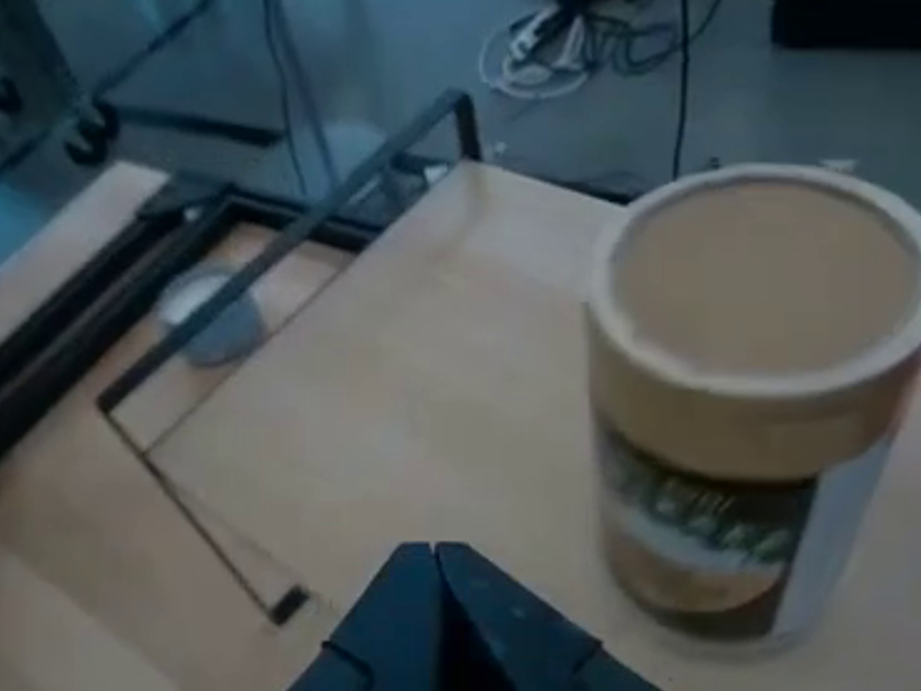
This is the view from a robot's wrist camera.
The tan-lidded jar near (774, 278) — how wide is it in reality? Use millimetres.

Somewhere near 58 millimetres.

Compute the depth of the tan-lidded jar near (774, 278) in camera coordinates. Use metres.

It's roughly 0.154 metres from the lens.

